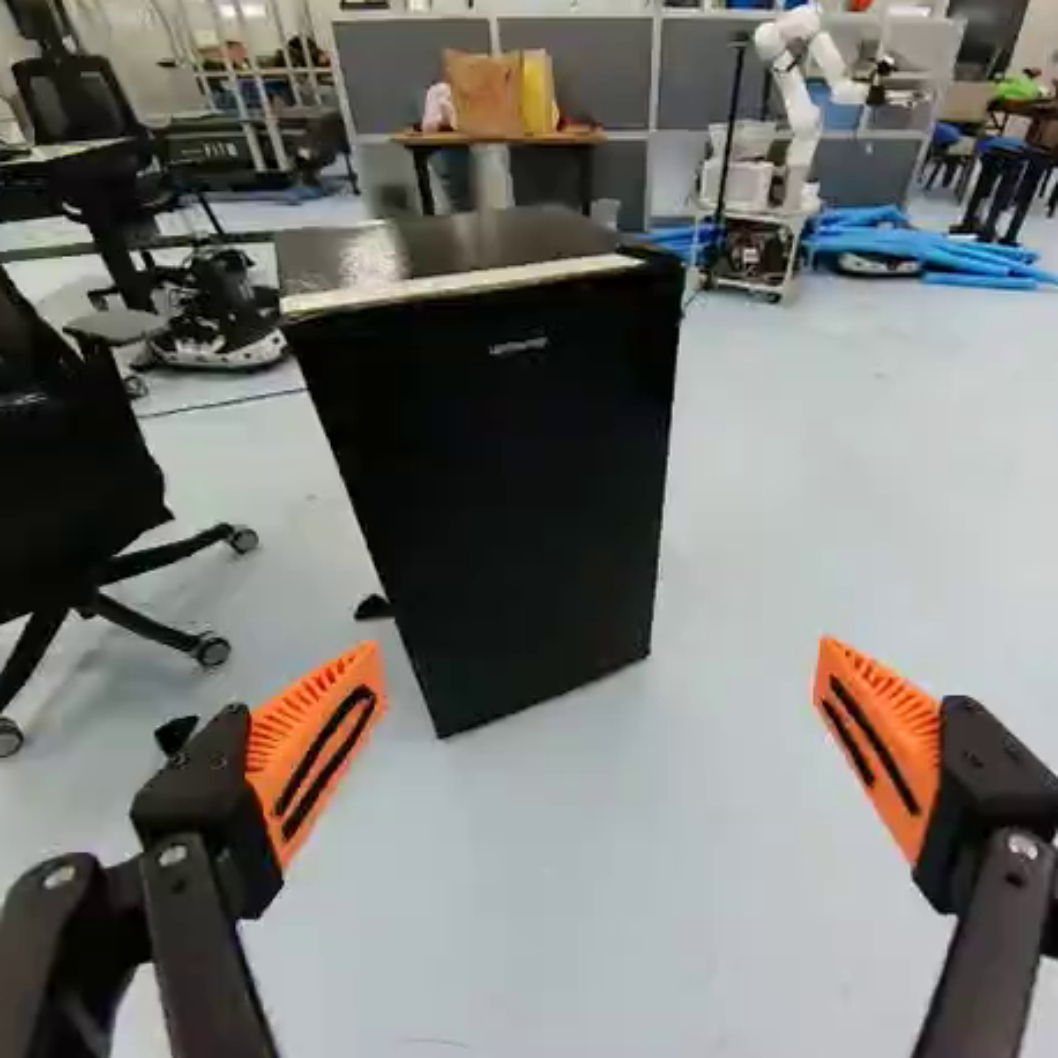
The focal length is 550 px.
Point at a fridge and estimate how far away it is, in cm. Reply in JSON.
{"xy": [497, 451], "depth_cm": 70.1}
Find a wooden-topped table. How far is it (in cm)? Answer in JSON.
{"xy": [534, 139], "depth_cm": 253.0}
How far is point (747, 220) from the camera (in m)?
2.738
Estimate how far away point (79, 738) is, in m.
1.036
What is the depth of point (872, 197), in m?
3.348
